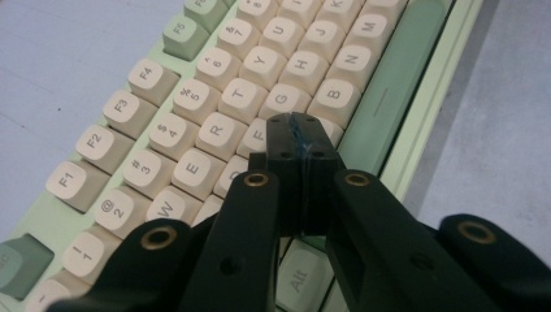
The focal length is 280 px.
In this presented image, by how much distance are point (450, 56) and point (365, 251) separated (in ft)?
0.341

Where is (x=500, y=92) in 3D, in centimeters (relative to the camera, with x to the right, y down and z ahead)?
(10.4, -2.9, 12.8)

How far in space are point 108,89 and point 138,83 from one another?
0.080m

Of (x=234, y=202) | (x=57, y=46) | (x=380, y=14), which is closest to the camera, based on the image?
(x=234, y=202)

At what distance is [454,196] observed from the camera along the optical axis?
0.116 m

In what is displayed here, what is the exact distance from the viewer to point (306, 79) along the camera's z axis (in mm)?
120

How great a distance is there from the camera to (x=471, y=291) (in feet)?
0.146

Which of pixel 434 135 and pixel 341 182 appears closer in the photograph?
pixel 341 182

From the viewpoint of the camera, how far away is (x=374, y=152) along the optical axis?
103mm

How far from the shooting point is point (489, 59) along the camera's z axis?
0.136 m

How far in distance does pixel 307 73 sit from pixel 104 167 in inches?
3.79

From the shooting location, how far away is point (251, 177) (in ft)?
0.255

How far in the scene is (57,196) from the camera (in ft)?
0.379

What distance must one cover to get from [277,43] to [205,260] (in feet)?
0.350

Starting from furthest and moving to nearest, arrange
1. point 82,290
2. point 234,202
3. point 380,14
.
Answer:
point 380,14 > point 82,290 > point 234,202

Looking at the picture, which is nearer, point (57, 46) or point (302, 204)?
point (302, 204)

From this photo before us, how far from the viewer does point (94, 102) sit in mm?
188

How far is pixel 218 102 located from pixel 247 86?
0.047 ft

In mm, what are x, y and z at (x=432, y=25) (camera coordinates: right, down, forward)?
(67, -56, 119)

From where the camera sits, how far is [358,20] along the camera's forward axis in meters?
0.127

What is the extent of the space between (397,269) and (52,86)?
252mm

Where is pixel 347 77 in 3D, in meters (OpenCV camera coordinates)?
(0.030, -0.033, 0.117)

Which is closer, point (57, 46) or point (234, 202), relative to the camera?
point (234, 202)
